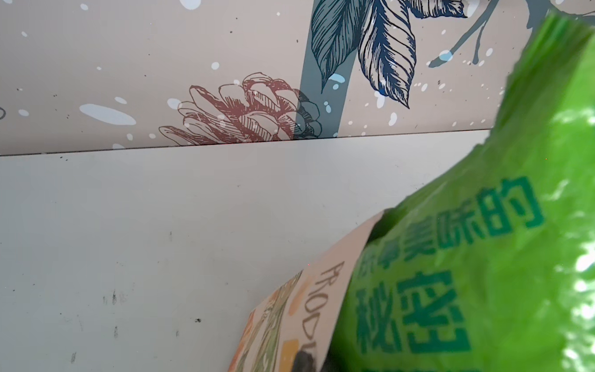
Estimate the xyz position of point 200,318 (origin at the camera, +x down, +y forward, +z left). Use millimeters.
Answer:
(145, 354, 112)

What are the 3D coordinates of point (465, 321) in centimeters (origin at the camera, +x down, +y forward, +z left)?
(2.9, 6.6, -3.9)

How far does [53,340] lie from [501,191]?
423 mm

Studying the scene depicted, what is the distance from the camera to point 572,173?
0.197 ft

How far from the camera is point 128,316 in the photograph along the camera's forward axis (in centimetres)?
34.4

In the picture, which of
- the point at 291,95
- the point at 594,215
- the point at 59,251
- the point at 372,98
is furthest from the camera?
the point at 372,98

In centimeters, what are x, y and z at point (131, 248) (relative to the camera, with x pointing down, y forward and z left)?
(7.4, 38.9, 20.9)

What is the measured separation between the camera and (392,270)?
0.085 m

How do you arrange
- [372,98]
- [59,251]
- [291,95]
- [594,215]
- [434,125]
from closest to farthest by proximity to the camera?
[594,215] → [59,251] → [291,95] → [372,98] → [434,125]

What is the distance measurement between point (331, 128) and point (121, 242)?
0.377 metres

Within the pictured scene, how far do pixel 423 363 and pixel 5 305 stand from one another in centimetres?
44.0

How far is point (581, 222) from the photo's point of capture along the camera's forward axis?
58 mm

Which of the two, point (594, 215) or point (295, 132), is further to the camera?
point (295, 132)

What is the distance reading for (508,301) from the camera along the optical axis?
0.062m

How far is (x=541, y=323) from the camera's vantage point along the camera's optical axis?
0.190 feet

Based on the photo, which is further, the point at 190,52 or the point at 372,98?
the point at 372,98

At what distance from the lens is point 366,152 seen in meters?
0.553

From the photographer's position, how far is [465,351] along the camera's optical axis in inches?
2.56

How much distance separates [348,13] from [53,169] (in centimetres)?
45.6

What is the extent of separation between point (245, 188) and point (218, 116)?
0.390ft

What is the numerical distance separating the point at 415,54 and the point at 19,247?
60.2cm

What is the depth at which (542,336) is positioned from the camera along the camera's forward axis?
5.8 centimetres
